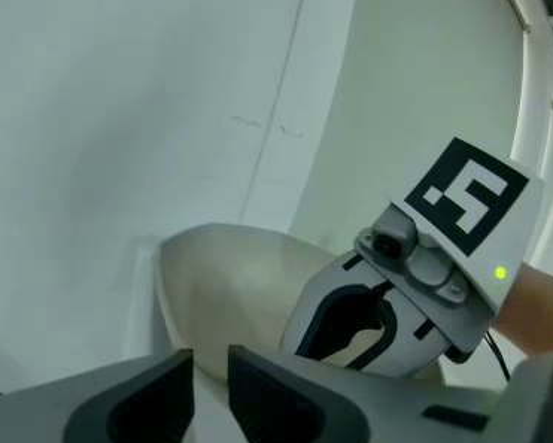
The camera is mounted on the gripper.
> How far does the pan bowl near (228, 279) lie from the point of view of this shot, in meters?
0.307 meters
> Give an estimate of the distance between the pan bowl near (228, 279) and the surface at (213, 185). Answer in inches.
5.7 inches
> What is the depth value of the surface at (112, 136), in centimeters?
25.0 centimeters
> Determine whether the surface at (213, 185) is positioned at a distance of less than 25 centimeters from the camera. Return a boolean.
False
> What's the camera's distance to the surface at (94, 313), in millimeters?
314 millimeters
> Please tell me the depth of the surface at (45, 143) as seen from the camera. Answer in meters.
0.205 meters
